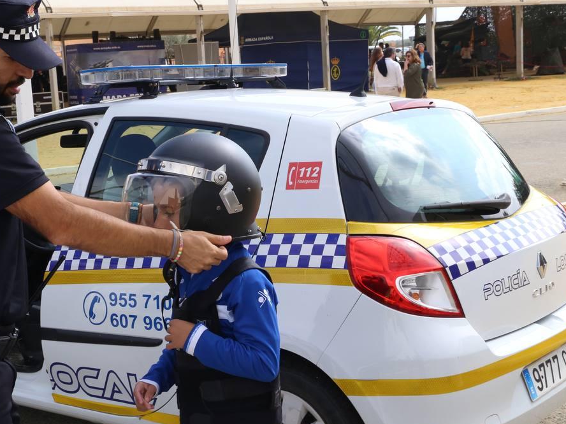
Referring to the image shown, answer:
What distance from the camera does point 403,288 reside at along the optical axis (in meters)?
3.00

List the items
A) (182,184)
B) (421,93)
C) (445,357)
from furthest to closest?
(421,93) > (445,357) > (182,184)

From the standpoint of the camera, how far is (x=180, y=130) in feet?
12.5

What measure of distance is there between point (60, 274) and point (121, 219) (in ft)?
5.15

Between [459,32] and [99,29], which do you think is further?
[459,32]

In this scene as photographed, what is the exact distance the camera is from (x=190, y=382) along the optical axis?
2.48 meters

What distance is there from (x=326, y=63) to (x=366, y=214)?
76.3 ft

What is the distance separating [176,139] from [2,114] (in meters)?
0.50

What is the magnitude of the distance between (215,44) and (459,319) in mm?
22106

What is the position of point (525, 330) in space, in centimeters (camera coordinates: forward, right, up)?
(332, 92, -45)

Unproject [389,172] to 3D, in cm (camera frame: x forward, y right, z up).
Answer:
(329, 40, 15)

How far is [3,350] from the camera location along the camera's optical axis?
2238mm

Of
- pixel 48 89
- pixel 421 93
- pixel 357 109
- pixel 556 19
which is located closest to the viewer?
pixel 357 109

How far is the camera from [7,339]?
2257 mm

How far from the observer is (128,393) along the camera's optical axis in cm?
359

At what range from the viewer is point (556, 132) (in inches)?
652

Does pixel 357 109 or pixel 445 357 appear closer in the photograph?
pixel 445 357

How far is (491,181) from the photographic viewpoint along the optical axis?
362cm

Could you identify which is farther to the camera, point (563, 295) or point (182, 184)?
point (563, 295)

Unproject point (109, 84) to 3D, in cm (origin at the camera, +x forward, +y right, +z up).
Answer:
(407, -83, 61)

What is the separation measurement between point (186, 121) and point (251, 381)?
159cm

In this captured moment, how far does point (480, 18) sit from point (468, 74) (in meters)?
3.44

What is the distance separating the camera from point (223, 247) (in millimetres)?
2374
